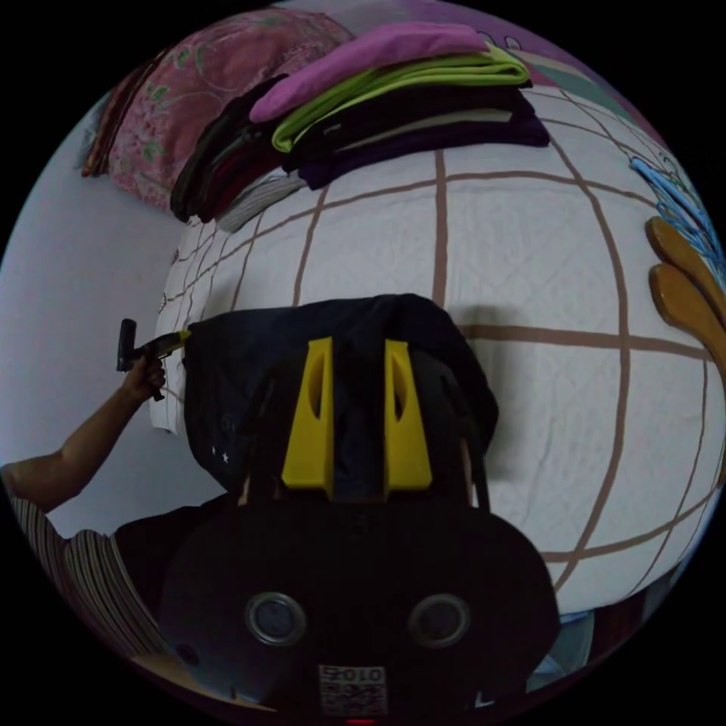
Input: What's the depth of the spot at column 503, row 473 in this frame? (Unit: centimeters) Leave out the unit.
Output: 19
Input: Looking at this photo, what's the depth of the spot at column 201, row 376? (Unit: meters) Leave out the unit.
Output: 0.52
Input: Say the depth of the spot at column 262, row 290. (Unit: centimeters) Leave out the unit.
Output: 43
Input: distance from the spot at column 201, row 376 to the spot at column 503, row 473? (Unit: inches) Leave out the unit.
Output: 28
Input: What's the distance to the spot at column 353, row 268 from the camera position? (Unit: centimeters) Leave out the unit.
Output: 31
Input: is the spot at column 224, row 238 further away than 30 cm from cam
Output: yep
